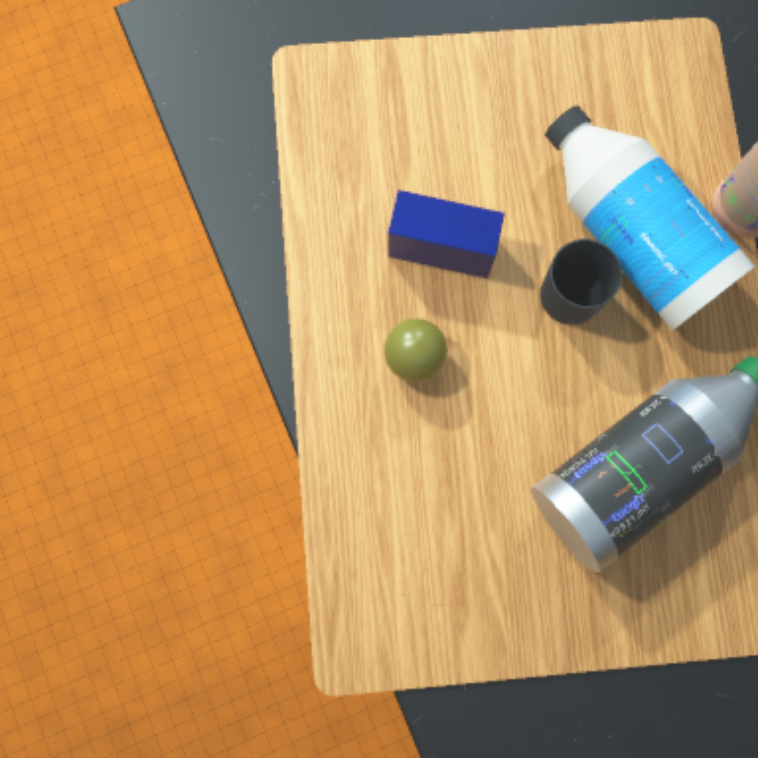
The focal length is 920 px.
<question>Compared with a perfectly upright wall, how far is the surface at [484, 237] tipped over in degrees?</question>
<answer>90°</answer>
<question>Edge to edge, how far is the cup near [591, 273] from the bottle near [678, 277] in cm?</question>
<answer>0.7 centimetres</answer>
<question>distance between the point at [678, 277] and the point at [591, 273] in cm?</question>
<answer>7.0 centimetres</answer>
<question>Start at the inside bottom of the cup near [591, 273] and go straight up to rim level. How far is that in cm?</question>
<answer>4.3 centimetres</answer>
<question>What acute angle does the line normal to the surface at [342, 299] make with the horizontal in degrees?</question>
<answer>90°</answer>
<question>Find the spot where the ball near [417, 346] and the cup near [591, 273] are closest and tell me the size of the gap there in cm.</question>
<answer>7.5 centimetres</answer>
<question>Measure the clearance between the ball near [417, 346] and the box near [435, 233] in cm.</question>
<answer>4.5 centimetres</answer>
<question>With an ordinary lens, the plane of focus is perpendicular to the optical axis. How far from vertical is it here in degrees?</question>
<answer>79°</answer>
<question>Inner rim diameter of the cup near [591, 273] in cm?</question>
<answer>4.5 centimetres</answer>
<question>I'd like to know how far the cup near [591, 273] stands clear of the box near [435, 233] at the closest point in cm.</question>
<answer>3.6 centimetres</answer>
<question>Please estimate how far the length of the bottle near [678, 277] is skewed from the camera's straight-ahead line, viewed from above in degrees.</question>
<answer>36°</answer>
